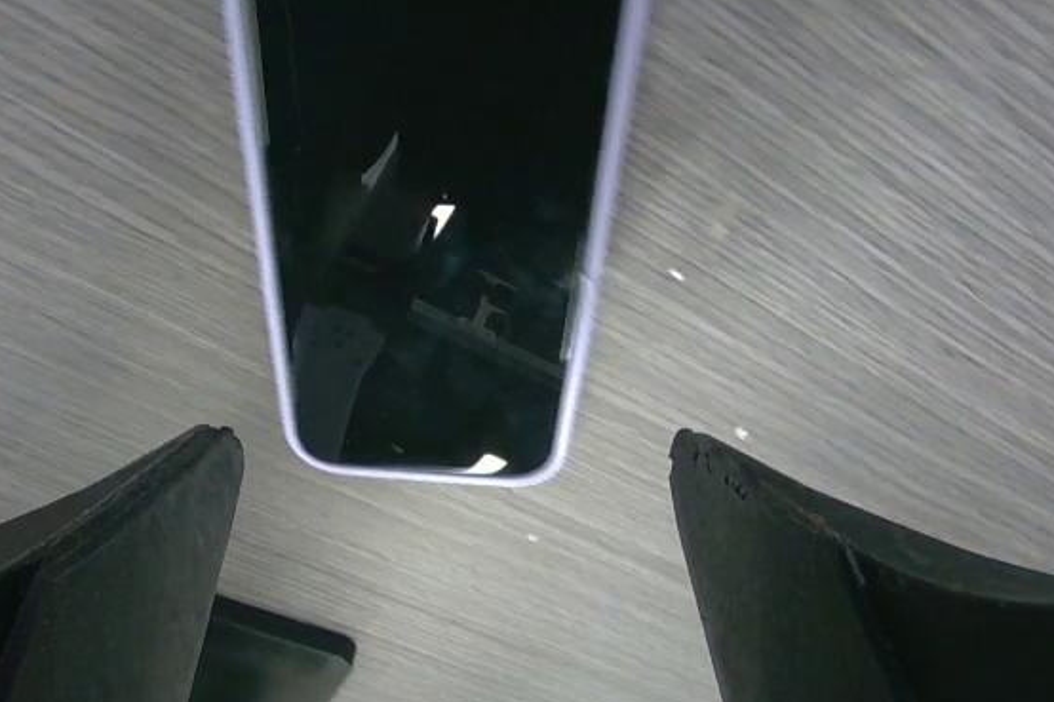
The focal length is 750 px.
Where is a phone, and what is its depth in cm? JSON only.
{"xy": [436, 44], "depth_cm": 13.9}
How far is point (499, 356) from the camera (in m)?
0.182
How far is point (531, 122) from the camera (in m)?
0.147
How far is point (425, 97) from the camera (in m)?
0.146
